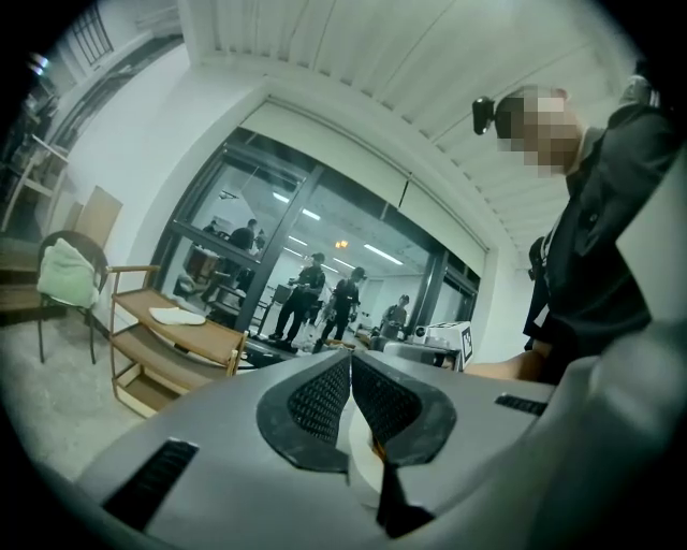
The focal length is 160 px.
The image puts the spot at x=291, y=193 at a depth of 1.31 m.
The spot at x=428, y=182 has a depth from the camera of 1.56 m.
Depth comparison of the spot at x=225, y=293 and the spot at x=478, y=225: the farther is the spot at x=478, y=225.
Seen from the camera, the spot at x=360, y=126 lies at a depth of 1.22 m.
Measured from the camera, the spot at x=213, y=200 is 1.15 m away.
The camera sees the spot at x=268, y=229 at a depth of 1.23 m.
